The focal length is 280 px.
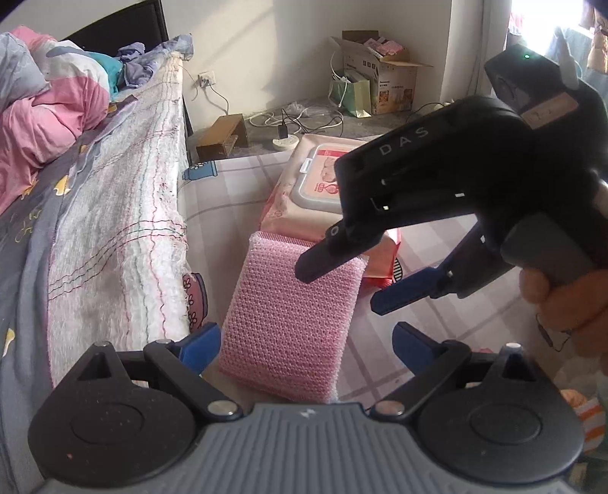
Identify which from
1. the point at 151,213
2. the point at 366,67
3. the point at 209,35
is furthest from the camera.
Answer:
the point at 366,67

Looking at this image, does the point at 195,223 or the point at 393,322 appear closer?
the point at 393,322

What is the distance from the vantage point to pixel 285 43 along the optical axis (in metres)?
1.23

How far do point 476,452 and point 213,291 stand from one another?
0.689 feet

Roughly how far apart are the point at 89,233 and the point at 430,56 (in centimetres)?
161.9

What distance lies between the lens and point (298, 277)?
16.4cm

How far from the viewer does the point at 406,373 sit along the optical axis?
0.589ft

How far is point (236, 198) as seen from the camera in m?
0.29

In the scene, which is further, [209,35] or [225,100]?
[225,100]

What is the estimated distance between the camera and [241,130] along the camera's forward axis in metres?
1.17

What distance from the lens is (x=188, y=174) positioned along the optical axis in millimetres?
320

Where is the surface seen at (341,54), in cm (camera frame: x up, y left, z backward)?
(121.8, -20.5, -136.0)

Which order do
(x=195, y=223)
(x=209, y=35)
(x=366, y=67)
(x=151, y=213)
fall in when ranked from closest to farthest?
(x=151, y=213) → (x=195, y=223) → (x=209, y=35) → (x=366, y=67)

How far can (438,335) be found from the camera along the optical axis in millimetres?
195

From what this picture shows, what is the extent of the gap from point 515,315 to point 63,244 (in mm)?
465

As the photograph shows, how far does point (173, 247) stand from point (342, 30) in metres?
1.72

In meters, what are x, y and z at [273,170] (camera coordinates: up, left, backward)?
(0.104, 0.039, -0.321)

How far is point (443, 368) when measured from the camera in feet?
0.24

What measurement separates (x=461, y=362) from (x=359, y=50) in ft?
5.43

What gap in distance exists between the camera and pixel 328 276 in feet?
0.58

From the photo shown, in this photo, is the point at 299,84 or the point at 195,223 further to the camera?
the point at 299,84

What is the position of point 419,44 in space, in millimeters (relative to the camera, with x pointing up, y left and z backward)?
(1160, -610, -1119)

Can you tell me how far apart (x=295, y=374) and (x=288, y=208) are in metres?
0.12
